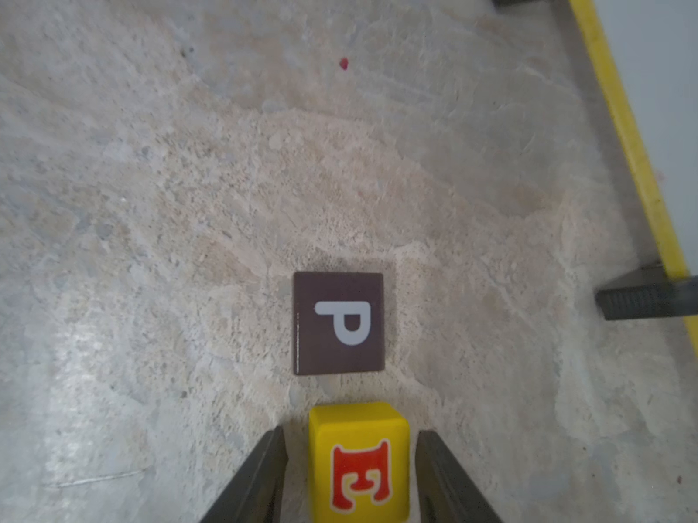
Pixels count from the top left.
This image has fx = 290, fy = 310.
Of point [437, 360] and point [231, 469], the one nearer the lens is point [231, 469].
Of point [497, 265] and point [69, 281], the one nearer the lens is point [69, 281].
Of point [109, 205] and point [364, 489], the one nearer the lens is point [364, 489].
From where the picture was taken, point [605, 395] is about 13.4 centimeters away.
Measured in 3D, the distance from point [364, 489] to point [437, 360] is 5.6 centimeters.
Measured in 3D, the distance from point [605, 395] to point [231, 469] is 16.4 centimeters.
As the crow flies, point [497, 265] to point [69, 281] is 16.0 centimeters.
